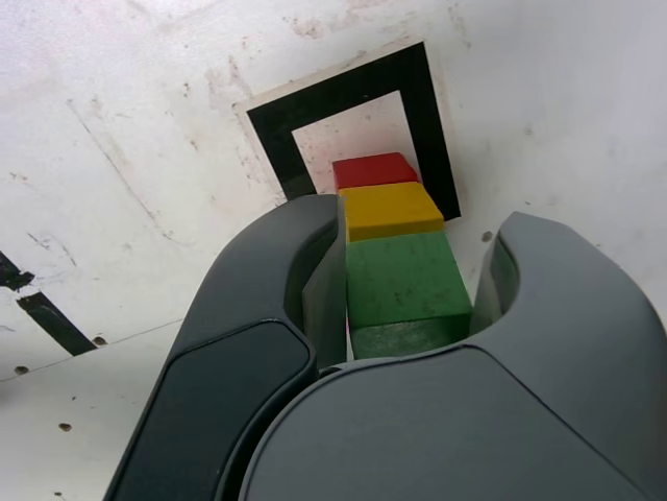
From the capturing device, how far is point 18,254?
244 millimetres

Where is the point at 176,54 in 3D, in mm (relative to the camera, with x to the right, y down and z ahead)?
(-75, -95, 197)

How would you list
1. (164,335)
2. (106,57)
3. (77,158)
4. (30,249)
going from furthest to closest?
(164,335) > (30,249) > (77,158) > (106,57)

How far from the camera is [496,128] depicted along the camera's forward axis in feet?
0.755

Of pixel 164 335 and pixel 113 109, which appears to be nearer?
pixel 113 109

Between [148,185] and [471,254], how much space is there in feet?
0.677

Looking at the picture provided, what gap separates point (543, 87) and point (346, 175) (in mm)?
120

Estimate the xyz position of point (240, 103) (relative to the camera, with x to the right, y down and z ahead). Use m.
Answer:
(-0.047, -0.076, 0.211)

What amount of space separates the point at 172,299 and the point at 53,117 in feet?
0.410

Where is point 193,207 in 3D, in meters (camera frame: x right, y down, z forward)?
(-0.080, -0.025, 0.239)

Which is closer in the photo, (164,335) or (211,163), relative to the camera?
(211,163)

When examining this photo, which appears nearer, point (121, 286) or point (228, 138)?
point (228, 138)

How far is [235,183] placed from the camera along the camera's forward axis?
23.3 cm

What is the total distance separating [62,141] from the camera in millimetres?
213

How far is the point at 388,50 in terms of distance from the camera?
0.671 ft

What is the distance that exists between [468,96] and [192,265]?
19.2 cm

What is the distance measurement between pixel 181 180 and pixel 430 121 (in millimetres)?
143

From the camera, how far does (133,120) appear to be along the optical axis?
0.211 m

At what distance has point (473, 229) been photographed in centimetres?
26.3

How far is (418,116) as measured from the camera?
0.731 ft

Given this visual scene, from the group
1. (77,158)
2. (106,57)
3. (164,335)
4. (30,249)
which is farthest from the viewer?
(164,335)

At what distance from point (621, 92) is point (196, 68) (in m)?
0.231

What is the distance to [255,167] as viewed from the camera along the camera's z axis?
0.753 feet
